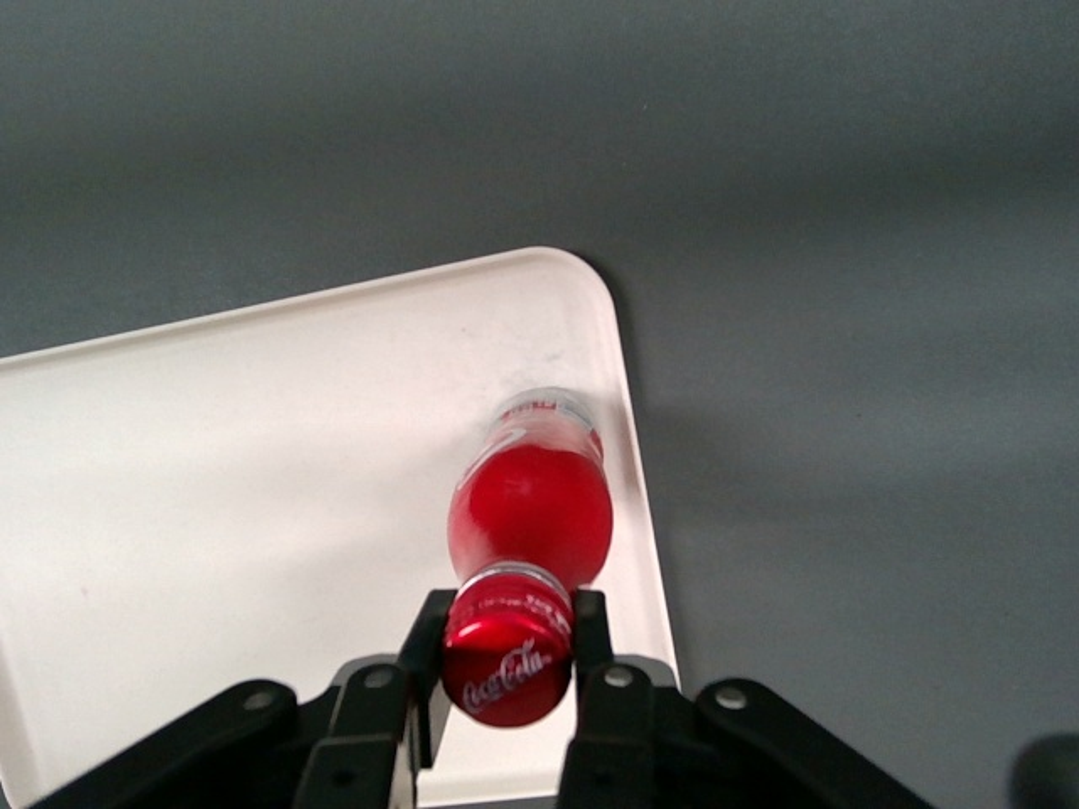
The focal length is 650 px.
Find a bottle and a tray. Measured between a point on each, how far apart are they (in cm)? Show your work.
Bottle: pixel (530, 506), depth: about 17.0 cm
Tray: pixel (226, 484), depth: about 32.5 cm
Gap in the image plane: about 15.7 cm
Depth gap = 32.5 - 17.0 = 15.5 cm
Distance = sqrt(gap in the image plane^2 + depth gap^2) = sqrt(15.7^2 + 15.5^2) = 22.1 cm
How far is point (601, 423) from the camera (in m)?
0.304
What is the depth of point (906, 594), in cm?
30.3
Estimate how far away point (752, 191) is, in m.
0.286
